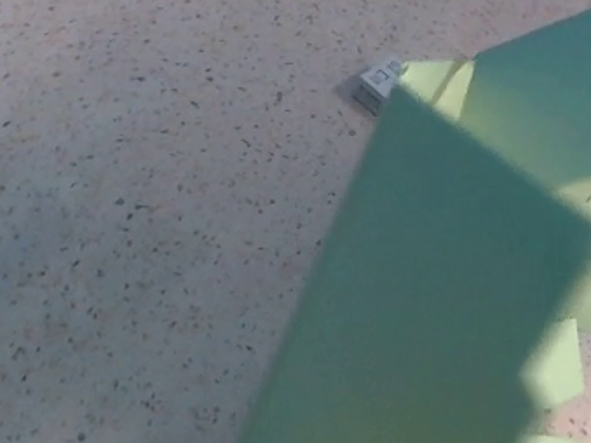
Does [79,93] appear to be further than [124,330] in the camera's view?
Yes

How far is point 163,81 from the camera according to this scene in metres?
0.364

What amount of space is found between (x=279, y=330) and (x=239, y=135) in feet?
0.360

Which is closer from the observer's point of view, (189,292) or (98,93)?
(189,292)

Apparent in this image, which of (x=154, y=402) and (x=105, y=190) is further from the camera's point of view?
(x=105, y=190)

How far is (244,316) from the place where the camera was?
0.301m

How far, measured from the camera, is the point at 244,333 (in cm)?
29.6

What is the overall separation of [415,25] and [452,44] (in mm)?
26

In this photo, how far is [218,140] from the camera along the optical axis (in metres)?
0.350

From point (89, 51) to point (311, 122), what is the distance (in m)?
0.124

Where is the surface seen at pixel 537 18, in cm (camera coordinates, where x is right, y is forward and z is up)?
(16.1, 45.7, 13.5)

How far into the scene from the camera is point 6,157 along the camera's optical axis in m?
0.320

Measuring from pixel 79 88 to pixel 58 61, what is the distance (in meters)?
0.021

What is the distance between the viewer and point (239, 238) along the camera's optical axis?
0.321 m

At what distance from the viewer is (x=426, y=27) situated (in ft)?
1.408

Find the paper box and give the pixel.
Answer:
(433, 292)

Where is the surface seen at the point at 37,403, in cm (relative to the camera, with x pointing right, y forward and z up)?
(-10.2, 26.3, -7.2)

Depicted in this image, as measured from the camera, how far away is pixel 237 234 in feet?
1.058
